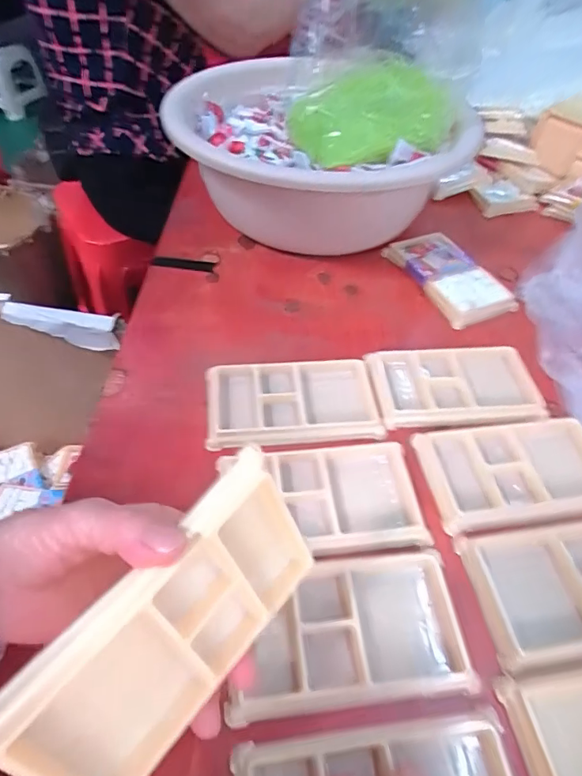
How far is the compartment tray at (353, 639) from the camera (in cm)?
26.9
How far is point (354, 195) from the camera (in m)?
0.466
